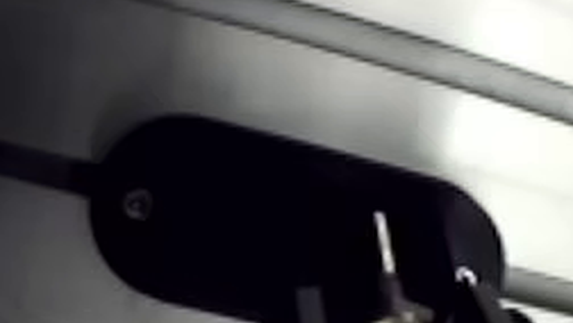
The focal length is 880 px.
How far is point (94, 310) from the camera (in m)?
0.22
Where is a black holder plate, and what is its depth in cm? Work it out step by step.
Position in the image: (233, 208)
Endpoints: (94, 187), (453, 277)
Span in the image = sqrt((453 - 94)^2 + (277 - 187)^2) = 370 px
Actual span: about 8.6 cm
Depth = focal length * actual span / span in the image = 880 * 8.6 / 370 = 20.5 cm
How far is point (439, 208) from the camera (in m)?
0.21
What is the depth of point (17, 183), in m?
0.21
